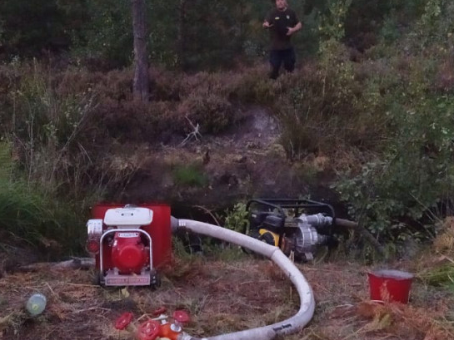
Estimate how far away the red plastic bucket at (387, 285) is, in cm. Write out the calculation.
Opposite edges: (367, 280), (413, 280)
Real span: about 23.5 cm
Span in the image = 413 - 367 = 46 px
Focal length: about 660 px
Depth = focal length * real span / span in the image = 660 * 23.5 / 46 = 337.2 cm
